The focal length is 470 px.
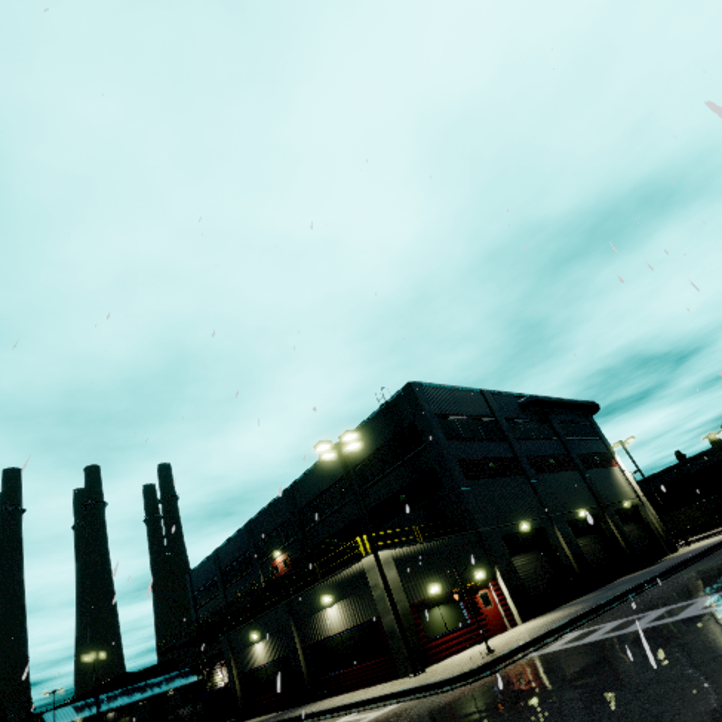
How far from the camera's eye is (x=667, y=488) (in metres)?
73.6

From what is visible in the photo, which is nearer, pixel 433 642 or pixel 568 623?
pixel 568 623

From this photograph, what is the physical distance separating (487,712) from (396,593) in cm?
1144

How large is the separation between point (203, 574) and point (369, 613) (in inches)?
1464

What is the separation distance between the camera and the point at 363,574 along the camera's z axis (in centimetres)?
2130

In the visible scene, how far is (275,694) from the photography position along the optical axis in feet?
83.2

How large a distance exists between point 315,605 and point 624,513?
1134 inches

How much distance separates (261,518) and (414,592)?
25331 millimetres

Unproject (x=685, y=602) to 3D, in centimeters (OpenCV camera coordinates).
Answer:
(947, 721, 1398)

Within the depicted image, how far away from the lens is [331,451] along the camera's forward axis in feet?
74.4

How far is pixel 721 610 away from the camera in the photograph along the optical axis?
11060 mm

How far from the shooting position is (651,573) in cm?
2665

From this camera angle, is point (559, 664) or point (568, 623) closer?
point (559, 664)

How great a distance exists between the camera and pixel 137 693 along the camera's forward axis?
73.3 m

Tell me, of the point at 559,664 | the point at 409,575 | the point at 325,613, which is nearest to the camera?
the point at 559,664

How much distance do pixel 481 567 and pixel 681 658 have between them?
1760cm

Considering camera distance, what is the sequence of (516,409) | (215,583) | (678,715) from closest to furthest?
(678,715) < (516,409) < (215,583)

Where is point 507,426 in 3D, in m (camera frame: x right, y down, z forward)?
(10.70, 5.15, 35.34)

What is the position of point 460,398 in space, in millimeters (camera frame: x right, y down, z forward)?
(6963, 2972, 34088)

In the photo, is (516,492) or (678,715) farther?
(516,492)

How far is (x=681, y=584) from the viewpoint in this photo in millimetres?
18742

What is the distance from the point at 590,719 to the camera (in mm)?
6578

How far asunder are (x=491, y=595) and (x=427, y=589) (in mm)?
4589
